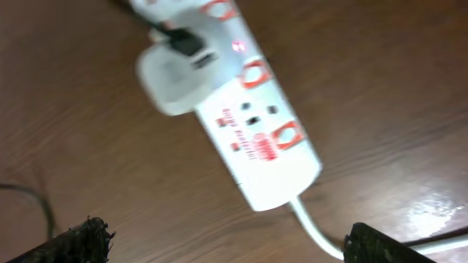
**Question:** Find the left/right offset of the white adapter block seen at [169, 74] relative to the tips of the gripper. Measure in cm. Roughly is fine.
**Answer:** 4 left

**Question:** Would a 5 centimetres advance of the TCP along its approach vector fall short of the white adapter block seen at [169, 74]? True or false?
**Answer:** True

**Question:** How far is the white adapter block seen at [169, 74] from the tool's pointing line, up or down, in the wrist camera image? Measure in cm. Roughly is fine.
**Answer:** 4 up

